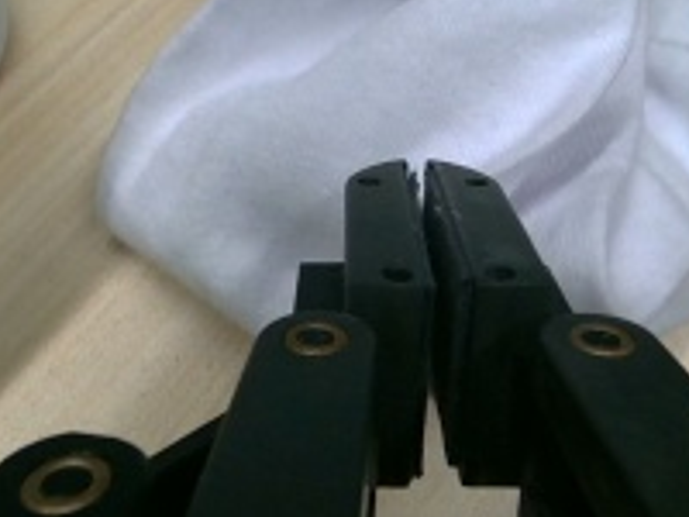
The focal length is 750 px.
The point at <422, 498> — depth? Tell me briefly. The scene depth at the point at <422, 498> is 13.1cm.
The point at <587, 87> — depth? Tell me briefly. The scene depth at the point at <587, 87> is 11.1cm.
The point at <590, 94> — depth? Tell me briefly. The scene depth at the point at <590, 94> is 11.1cm.
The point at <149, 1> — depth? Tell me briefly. The scene depth at the point at <149, 1> is 16.1cm.
